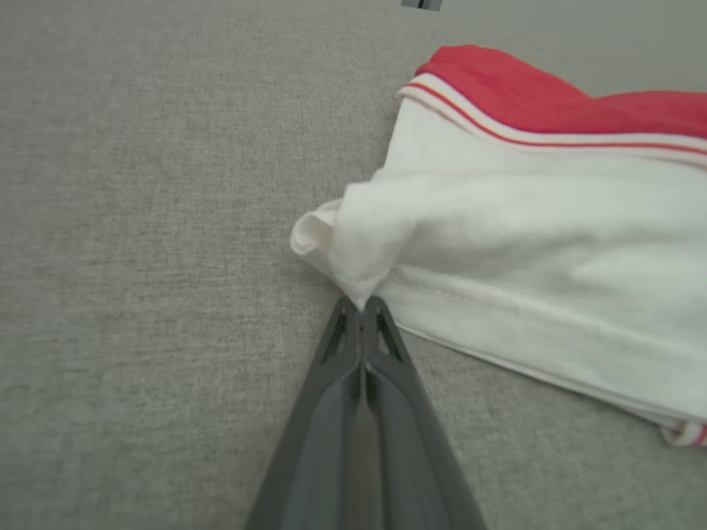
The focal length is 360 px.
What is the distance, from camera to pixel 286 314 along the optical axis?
0.097m

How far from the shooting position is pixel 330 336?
0.284 ft

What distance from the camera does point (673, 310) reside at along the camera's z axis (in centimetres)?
8.7

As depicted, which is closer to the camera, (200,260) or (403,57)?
(200,260)

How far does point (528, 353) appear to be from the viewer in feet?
0.314

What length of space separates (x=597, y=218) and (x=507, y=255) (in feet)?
0.079

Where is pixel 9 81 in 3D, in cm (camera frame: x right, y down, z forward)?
(-13.0, -7.0, 13.8)

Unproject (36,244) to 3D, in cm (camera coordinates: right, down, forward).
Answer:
(-8.5, -0.6, 9.8)

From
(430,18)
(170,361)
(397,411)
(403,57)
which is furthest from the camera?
(430,18)

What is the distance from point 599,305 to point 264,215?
0.100 metres

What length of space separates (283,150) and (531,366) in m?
0.109

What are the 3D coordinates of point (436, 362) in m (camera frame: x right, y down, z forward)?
(0.023, 0.027, 0.098)

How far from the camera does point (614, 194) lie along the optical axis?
92 millimetres

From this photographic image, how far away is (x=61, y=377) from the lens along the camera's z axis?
81 millimetres

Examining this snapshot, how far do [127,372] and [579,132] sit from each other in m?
0.159

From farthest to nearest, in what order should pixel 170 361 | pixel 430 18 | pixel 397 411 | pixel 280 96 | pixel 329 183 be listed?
pixel 430 18, pixel 280 96, pixel 329 183, pixel 170 361, pixel 397 411

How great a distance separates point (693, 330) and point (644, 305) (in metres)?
0.016

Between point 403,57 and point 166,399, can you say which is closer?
point 166,399

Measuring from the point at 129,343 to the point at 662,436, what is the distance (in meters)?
0.147

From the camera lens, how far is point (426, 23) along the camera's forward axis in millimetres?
248

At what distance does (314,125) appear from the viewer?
0.479ft

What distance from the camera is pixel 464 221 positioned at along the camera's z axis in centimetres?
8.7
